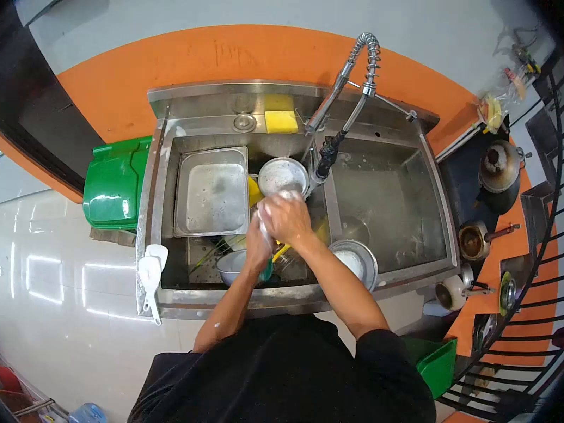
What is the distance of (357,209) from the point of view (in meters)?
0.920

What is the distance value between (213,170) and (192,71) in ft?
1.326

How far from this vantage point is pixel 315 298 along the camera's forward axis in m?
0.585

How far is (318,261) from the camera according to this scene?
16.56 inches

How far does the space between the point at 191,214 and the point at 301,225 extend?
0.492 metres

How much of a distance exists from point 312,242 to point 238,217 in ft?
1.428

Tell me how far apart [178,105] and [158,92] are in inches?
4.34

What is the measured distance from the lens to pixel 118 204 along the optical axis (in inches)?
25.49

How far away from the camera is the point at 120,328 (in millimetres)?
1028

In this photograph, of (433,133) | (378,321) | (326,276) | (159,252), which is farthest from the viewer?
(433,133)

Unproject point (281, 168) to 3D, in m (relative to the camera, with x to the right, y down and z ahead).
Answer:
(0.000, -0.174, 0.867)

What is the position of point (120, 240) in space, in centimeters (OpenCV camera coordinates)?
(-121.2, 21.5, 128.8)

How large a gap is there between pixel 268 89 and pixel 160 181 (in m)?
0.474

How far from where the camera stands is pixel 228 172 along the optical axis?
2.746 feet

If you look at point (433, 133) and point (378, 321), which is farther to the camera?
point (433, 133)

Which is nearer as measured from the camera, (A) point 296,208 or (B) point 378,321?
(B) point 378,321

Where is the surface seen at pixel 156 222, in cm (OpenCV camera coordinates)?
(-37.4, 3.3, 56.8)

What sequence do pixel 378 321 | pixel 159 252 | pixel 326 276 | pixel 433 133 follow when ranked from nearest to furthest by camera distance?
pixel 378 321 → pixel 326 276 → pixel 159 252 → pixel 433 133

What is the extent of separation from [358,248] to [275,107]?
548 mm

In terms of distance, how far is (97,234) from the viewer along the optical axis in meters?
1.199

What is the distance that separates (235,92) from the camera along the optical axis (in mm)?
658

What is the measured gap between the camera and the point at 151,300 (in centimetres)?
47.0

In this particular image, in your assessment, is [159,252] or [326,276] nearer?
[326,276]
